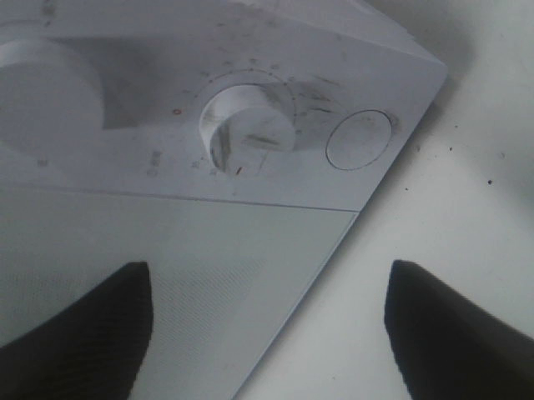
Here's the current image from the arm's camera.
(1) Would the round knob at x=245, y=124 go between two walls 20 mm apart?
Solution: No.
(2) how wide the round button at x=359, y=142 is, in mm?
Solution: 35 mm, roughly.
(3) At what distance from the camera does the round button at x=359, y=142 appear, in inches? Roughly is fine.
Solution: Roughly 8 in.
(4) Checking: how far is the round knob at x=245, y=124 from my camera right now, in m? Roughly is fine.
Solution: Maybe 0.16 m.
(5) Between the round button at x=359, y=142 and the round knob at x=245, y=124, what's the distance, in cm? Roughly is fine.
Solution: Around 7 cm.
